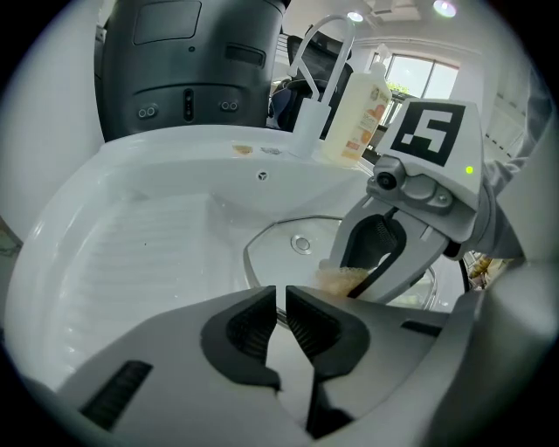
<question>Where along the depth axis is point (270, 253), counting from the camera?</question>
<answer>about 27.1 cm</answer>
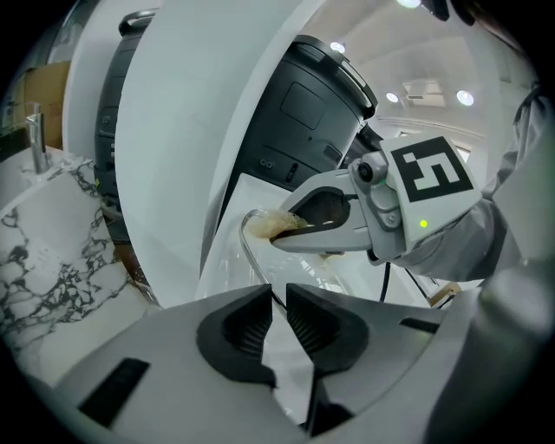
<question>Where along the depth axis is the tan scrubber at (269, 226), counting from the camera?</question>
<answer>about 13.0 cm</answer>
